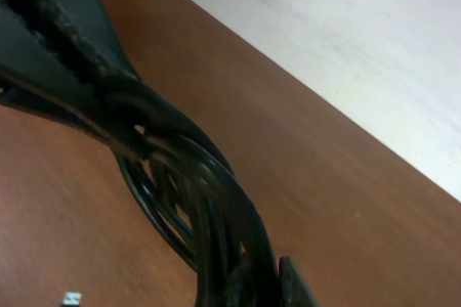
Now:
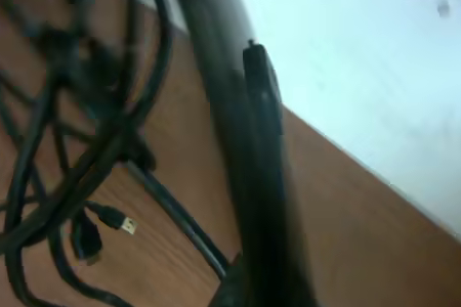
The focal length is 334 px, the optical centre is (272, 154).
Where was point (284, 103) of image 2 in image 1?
[415, 163]
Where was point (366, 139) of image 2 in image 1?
out of view
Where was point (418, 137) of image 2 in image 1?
out of view
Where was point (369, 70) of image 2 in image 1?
out of view
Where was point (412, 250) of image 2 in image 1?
out of view
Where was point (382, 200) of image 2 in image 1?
out of view
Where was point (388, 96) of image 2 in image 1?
out of view
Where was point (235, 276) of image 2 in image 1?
on the gripper
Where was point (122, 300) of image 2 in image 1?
out of view
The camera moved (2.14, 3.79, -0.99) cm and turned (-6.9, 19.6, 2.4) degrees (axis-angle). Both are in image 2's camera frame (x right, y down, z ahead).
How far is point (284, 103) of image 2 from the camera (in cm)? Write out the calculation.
Same point in image 1: (415, 163)
Lens distortion: small
With the camera's turn undone = (415, 163) rotated by (6.9, -19.6, -2.4) degrees = (293, 120)
Disparity in y = 120 - 103 = 17 px
Pixels from centre = 120 - 154 = -34 px
Depth = (focal length * move down - pixels from centre * move ahead) / disparity = (334 * 3.79 - (-34) * (-0.99)) / 17 = (1265.86 - 33.66) / 17 = 1232.2 / 17 = 72.5 cm
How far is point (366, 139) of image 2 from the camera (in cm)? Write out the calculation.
Same point in image 1: out of view, so can't triangulate
Depth by eye ≈ 70.0 cm
